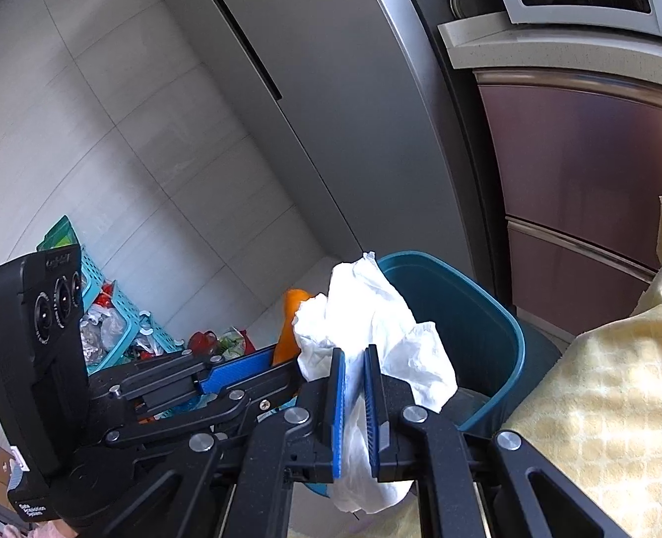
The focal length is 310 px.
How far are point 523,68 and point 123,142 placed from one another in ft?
4.162

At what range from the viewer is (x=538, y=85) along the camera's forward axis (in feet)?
1.021

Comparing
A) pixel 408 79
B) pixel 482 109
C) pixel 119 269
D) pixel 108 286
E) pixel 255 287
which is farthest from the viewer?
pixel 255 287

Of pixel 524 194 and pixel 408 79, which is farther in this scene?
pixel 524 194

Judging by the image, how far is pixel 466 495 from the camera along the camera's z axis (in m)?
0.046

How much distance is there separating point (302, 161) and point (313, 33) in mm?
500

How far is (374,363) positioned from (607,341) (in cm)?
12.5

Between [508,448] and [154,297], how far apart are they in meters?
1.385

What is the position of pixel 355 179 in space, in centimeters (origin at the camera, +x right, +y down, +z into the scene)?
(6.3, -23.9, 78.6)

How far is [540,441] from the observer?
93 mm

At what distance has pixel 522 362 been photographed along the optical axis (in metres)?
0.163

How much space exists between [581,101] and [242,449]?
20.05 inches

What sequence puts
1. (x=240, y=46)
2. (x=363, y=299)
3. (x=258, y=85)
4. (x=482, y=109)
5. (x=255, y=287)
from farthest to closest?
(x=255, y=287)
(x=258, y=85)
(x=240, y=46)
(x=482, y=109)
(x=363, y=299)

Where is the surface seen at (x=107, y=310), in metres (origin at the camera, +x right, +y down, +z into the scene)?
(-0.814, 0.139, 0.883)

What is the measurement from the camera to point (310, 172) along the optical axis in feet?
3.182

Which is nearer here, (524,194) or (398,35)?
(398,35)

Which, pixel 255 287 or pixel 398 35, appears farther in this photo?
pixel 255 287

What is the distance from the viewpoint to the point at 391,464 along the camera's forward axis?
2.50 inches

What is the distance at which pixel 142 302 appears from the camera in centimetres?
114.5

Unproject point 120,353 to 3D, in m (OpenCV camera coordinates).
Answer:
(-0.780, 0.297, 0.896)

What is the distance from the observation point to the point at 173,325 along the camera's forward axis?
49.31 inches

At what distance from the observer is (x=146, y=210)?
41.69 inches

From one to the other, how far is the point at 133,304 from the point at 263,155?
0.844 metres
